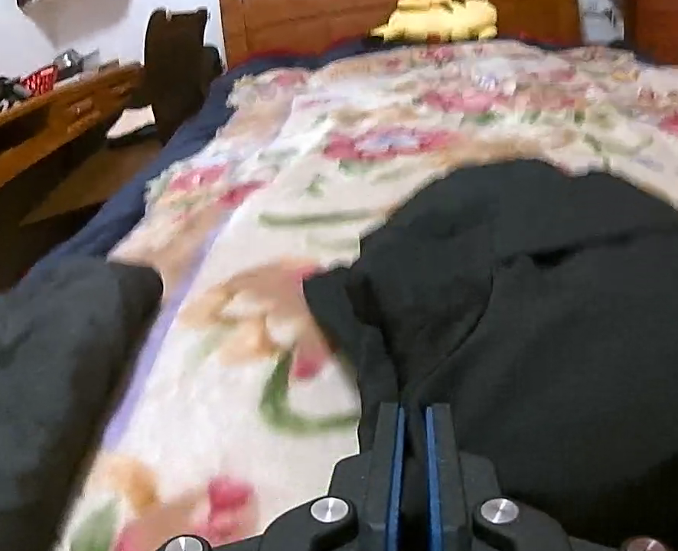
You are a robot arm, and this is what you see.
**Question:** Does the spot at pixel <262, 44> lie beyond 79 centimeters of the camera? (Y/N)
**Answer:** Y.

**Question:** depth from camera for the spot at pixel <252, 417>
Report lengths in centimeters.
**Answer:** 25 centimeters.

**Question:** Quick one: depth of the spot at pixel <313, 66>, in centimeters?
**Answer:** 144 centimeters.

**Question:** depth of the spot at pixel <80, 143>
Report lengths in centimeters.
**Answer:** 139 centimeters.

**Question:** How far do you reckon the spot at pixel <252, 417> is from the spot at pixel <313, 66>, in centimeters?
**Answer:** 141 centimeters.

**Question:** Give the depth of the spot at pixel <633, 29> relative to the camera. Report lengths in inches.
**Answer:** 50 inches.

